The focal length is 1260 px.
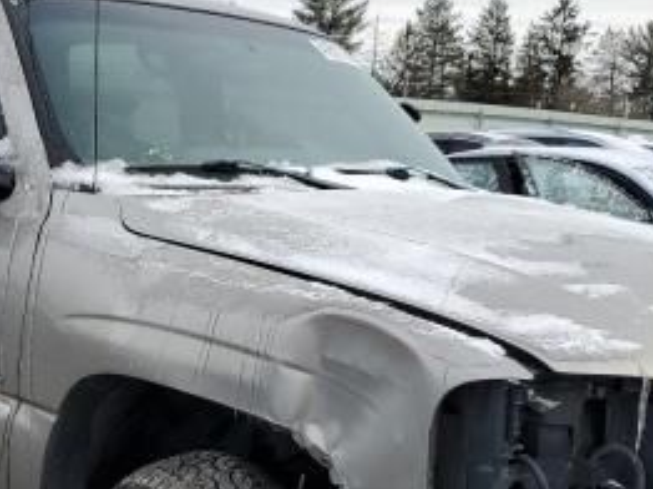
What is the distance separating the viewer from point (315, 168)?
353 centimetres

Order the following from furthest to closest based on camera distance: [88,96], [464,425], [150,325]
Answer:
1. [88,96]
2. [150,325]
3. [464,425]

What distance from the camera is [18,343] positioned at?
9.87 feet

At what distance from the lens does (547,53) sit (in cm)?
6466

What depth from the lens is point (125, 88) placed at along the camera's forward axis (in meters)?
3.42

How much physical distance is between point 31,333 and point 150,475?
20.0 inches

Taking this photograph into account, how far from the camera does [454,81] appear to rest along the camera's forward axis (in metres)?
60.4

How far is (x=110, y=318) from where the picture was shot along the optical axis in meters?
2.81

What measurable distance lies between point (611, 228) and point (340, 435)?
1209mm

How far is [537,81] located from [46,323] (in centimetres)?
6144

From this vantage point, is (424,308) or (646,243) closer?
(424,308)

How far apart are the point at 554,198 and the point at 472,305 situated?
220 inches

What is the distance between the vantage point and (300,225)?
2.88 m

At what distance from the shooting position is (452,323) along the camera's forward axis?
2.34 metres

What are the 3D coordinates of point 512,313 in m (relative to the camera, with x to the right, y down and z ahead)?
(0.34, 0.13, 2.38)

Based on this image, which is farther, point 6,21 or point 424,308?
point 6,21

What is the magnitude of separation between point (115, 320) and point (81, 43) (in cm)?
97

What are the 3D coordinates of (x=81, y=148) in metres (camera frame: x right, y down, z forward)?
(-0.62, -0.24, 3.16)

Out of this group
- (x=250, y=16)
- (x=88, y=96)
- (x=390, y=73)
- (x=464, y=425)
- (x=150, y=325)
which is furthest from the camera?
(x=390, y=73)

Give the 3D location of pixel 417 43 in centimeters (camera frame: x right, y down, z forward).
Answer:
(411, -924, 6101)

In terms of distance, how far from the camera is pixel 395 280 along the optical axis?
2.51 meters

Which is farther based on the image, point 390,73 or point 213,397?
point 390,73

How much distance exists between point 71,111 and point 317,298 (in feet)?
3.58
